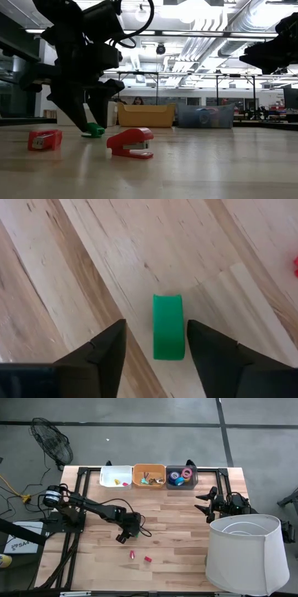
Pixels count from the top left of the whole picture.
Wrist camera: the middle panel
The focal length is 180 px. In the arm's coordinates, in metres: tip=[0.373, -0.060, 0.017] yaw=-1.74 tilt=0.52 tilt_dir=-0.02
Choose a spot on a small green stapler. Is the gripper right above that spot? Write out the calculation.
Small green stapler: at (168, 327)
Going straight down, the gripper lands at: (158, 331)
Gap right in the image ~ 0.006 m
Gap up in the image ~ 0.002 m
Image right, in the arm's axes = (cos(yaw), sin(yaw)) = (cos(-1.74), sin(-1.74)) = (-0.168, -0.986)
Image up, in the arm's axes = (-sin(yaw), cos(yaw)) = (0.986, -0.168)
Move = gap right * image right + gap up * image up = 0.006 * (-0.168, -0.986) + 0.002 * (0.986, -0.168) = (0.001, -0.006) m
Target = tip + move = (0.373, -0.060) + (0.001, -0.006) = (0.374, -0.066) m
Distance to move = sqrt(0.001**2 + (-0.006)**2) = 0.006 m
Lined up (within 0.02 m)? 0.006 < 0.02, so yes
